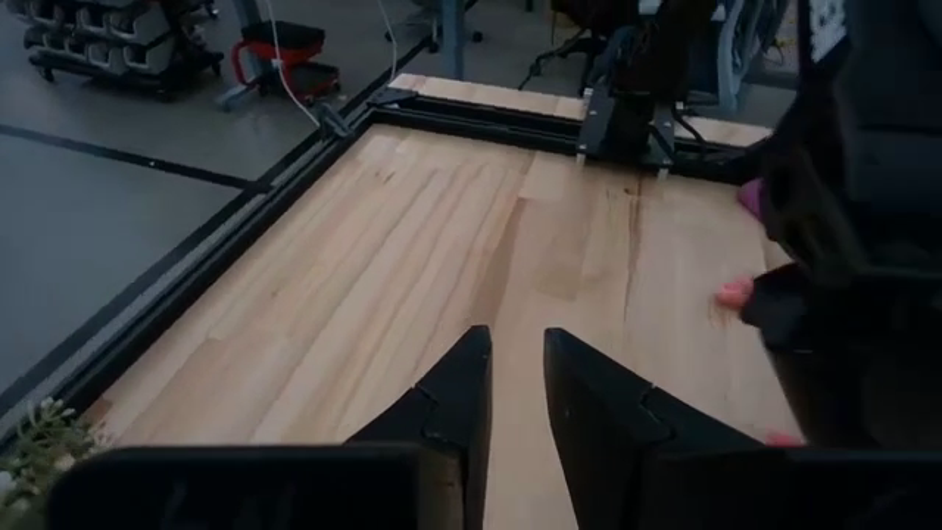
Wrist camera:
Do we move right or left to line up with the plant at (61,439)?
From what I can see, left.
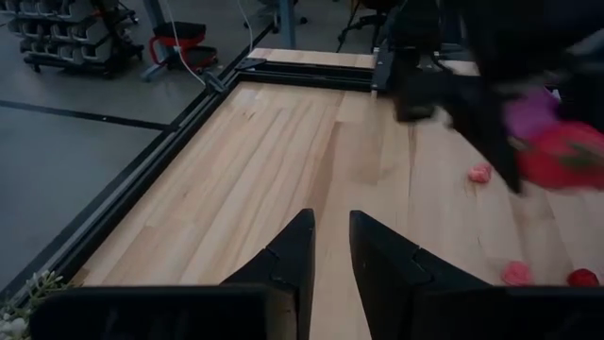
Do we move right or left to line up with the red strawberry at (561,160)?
From what I can see, right.
